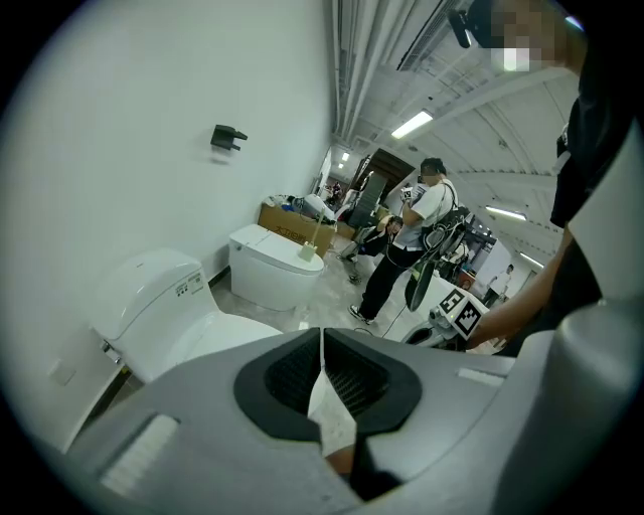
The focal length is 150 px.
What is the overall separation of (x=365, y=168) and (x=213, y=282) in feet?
16.080

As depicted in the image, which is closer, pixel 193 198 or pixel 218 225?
pixel 193 198

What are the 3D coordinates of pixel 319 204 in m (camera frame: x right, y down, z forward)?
(-0.041, -0.556, 1.679)

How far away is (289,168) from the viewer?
182.7cm

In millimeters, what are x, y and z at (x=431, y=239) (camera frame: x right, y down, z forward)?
(766, -98, 948)

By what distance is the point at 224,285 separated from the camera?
117.1 cm

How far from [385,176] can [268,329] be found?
5166 millimetres

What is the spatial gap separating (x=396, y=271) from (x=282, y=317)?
1.011m

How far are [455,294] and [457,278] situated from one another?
16.565ft

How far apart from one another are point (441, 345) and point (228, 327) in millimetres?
627

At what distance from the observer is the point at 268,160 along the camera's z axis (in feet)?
3.961

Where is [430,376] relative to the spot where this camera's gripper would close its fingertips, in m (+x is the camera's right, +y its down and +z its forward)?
(0.035, -0.003, -0.066)

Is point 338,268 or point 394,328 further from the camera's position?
point 338,268

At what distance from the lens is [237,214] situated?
3.687ft

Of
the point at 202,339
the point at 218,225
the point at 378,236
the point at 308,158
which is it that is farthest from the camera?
the point at 308,158

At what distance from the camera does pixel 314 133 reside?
84.53 inches

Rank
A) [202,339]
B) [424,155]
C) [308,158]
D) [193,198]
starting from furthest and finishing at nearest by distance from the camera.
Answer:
[424,155]
[308,158]
[193,198]
[202,339]

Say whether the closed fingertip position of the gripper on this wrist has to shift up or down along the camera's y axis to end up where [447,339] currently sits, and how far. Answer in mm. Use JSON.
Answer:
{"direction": "down", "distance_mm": 113}

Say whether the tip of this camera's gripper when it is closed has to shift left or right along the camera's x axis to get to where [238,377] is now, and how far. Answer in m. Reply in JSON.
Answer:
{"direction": "left", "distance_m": 0.042}

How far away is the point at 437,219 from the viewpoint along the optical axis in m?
0.892

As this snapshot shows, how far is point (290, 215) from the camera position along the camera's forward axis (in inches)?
60.36

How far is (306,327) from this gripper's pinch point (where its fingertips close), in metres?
1.185

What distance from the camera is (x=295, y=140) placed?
1.574 m

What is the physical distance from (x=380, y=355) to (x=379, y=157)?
512.8cm

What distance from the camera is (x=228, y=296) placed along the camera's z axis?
43.07 inches

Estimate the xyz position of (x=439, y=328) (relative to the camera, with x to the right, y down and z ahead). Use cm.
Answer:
(24.0, 15.5, 25.1)

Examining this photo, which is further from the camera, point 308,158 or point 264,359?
point 308,158
